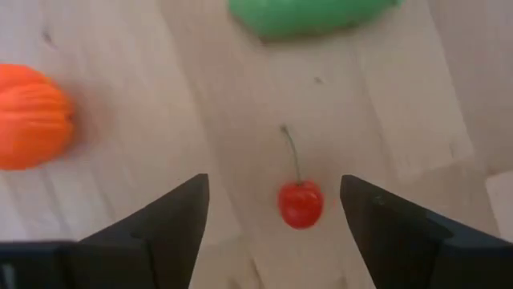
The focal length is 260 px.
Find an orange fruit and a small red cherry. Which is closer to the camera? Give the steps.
Orange fruit: at (33, 116), depth ≈ 11.8 cm
Small red cherry: at (301, 203), depth ≈ 13.8 cm
Depths: 11.8 < 13.8
Answer: orange fruit
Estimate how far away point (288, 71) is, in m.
0.149
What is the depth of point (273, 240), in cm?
15.5
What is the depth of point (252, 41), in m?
0.148
